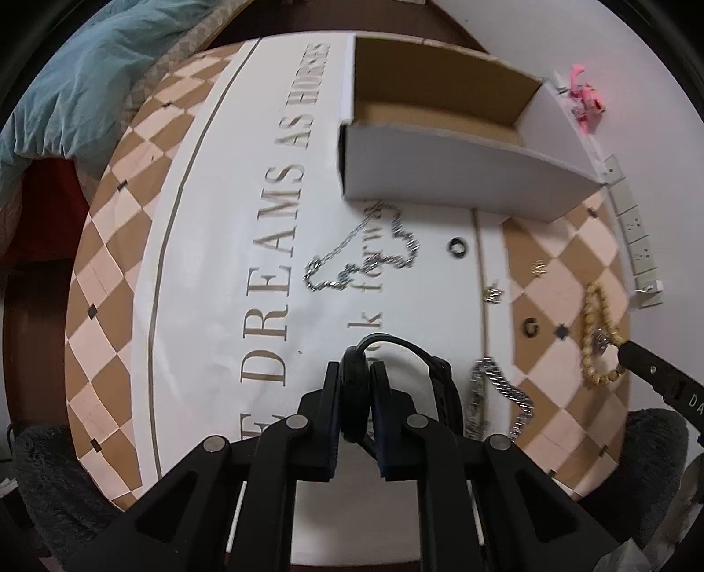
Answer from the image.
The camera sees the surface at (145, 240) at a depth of 6.4 inches.
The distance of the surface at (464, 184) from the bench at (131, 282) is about 9.9 inches.
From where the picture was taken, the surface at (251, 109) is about 7.5 inches away.
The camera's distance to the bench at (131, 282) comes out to 6.1 inches.
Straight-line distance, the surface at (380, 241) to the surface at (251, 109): 7.0 inches.
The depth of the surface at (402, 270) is 6.6 inches.
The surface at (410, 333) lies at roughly 6.3 inches from the camera.
